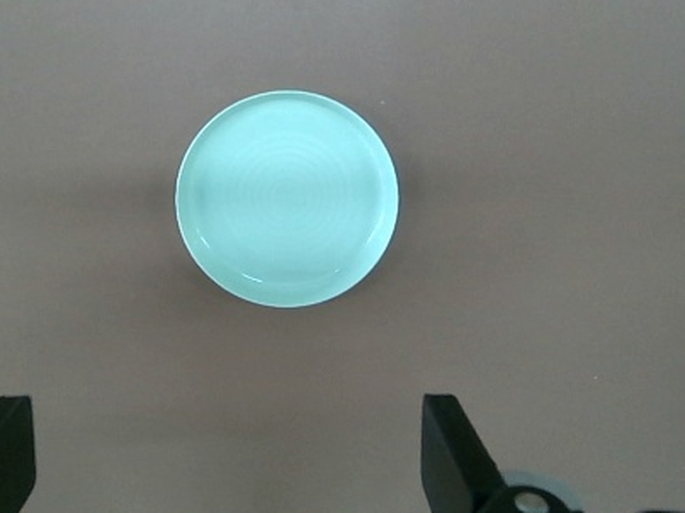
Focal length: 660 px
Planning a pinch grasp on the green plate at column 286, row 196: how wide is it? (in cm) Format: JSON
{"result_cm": 18.4}
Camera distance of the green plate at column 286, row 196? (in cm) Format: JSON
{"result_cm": 56.0}
